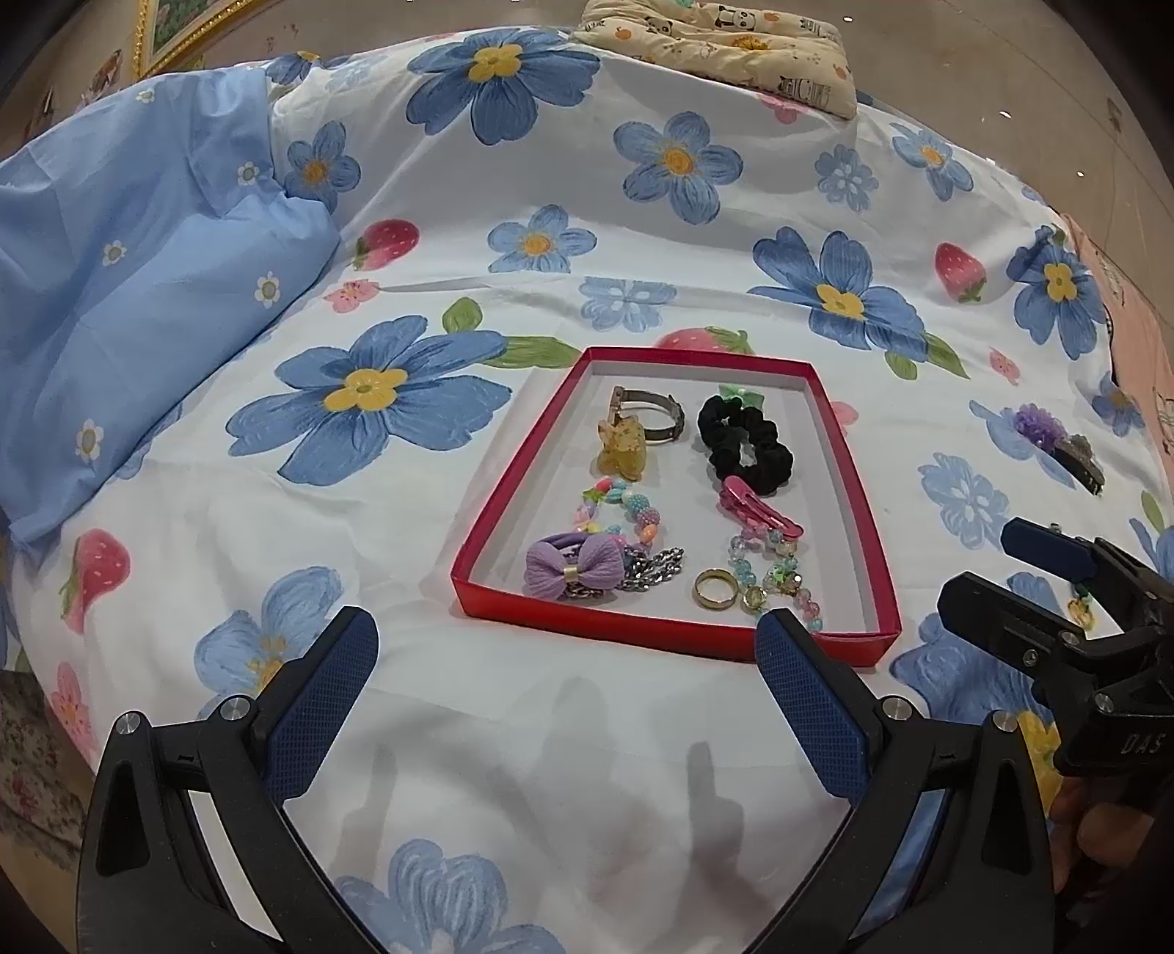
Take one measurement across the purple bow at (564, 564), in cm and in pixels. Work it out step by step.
Physical span ≈ 4.8 cm
Edges: (524, 572), (621, 555)
Span in the image = √((621 − 524)² + (572 − 555)²) = 98 px
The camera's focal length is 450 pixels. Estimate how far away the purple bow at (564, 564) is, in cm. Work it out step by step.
Depth = focal length × physical span ÷ span in the image = 450 × 4.8 ÷ 98 = 22.0 cm
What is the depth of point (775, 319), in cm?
46.5
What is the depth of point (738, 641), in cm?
16.9
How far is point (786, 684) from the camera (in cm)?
8.5
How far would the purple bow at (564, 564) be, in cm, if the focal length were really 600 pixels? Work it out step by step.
Depth = focal length × physical span ÷ span in the image = 600 × 4.8 ÷ 98 = 29.4 cm
